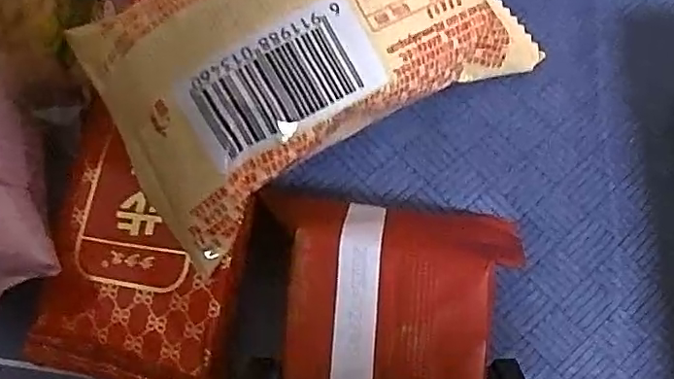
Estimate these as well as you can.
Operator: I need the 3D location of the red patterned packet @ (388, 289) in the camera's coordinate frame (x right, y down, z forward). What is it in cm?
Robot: (0.3, 1.4, 11.4)
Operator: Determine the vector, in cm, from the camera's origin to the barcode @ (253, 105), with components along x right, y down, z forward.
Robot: (-2.3, -2.1, 11.1)
